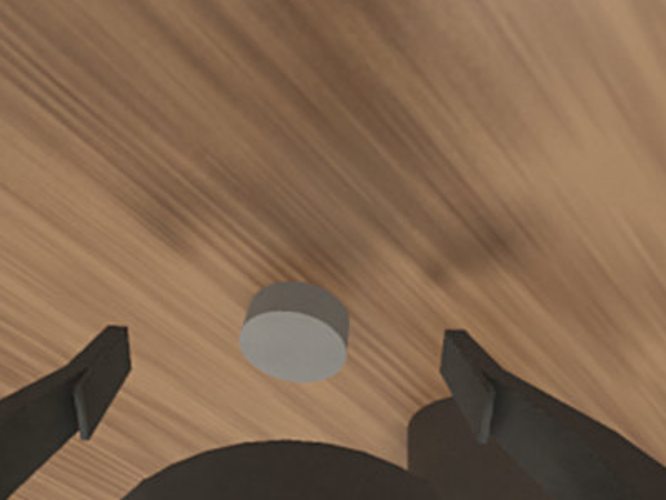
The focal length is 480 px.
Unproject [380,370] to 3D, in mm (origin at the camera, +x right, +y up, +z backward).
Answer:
(21, -55, -216)

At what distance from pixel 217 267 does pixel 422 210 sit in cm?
8.2

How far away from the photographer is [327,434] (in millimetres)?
255

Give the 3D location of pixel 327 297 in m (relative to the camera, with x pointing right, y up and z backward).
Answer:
(-0.003, -0.019, -0.185)

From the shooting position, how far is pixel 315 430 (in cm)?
25.5

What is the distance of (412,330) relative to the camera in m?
0.20

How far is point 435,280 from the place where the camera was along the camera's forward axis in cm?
17.9

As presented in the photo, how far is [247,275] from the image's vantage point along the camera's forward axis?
7.39 inches

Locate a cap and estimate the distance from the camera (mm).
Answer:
[295, 332], 181 mm

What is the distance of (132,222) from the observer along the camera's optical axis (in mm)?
177

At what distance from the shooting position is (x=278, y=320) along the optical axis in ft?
0.58

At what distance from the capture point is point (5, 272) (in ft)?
0.67
